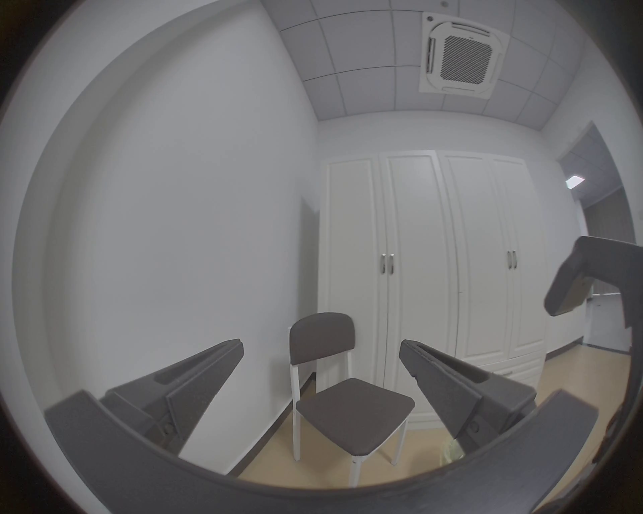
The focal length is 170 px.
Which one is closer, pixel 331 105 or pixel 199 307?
pixel 199 307

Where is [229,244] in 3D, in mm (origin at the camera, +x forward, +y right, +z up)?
(648, -368, 54)

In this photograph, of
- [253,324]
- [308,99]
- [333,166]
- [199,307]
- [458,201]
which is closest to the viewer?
[199,307]

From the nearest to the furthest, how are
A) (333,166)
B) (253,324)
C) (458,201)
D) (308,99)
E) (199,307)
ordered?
(199,307) → (253,324) → (458,201) → (333,166) → (308,99)

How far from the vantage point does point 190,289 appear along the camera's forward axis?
0.471 meters

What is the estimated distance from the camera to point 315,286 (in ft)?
5.186

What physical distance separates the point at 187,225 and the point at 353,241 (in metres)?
0.806

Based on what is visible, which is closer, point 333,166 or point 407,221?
point 407,221

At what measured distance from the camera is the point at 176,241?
42.8cm

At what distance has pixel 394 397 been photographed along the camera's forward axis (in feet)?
1.948

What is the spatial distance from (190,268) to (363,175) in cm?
104.2

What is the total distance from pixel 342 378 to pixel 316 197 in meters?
1.576

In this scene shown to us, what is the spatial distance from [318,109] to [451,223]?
197.6 cm

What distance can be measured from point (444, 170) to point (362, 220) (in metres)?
0.638

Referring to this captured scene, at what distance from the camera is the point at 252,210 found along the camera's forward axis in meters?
0.790

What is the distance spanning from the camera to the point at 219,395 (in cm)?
49.3

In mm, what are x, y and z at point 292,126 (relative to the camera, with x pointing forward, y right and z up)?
(1198, -232, 1066)

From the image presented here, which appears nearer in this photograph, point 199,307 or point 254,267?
point 199,307

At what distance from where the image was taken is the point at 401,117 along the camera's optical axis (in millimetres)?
1588

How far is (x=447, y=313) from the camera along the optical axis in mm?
784

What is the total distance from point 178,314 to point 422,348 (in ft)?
1.975

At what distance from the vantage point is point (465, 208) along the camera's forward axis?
2.693 ft

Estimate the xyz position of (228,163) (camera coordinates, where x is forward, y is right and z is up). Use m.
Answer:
(0.623, -0.388, 0.398)
